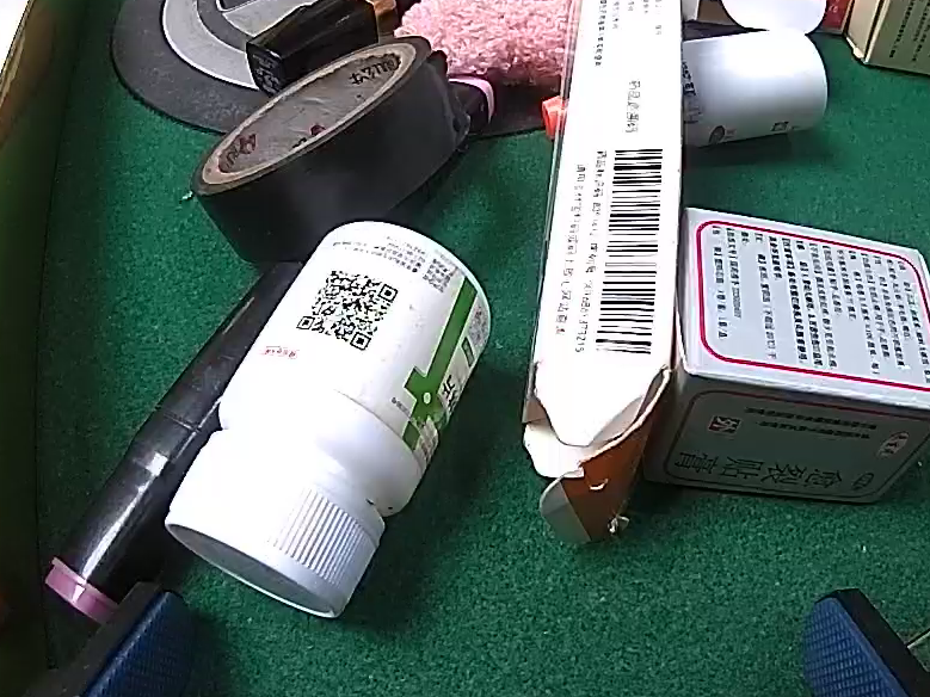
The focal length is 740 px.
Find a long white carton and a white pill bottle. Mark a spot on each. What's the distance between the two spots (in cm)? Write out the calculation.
Long white carton: at (616, 182), depth ≈ 11.5 cm
White pill bottle: at (342, 408), depth ≈ 10.0 cm
Gap in the image plane ≈ 5.5 cm
Depth gap = 11.5 - 10.0 = 1.5 cm
Total distance = √(gap in the image plane² + depth gap²) = √(5.5² + 1.5²) = 5.7 cm
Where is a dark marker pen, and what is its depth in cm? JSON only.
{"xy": [174, 444], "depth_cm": 11.4}
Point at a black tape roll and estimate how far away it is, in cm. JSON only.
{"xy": [330, 146], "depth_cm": 12.5}
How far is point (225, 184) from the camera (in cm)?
12.9
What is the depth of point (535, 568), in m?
0.125
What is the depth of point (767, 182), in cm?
17.6
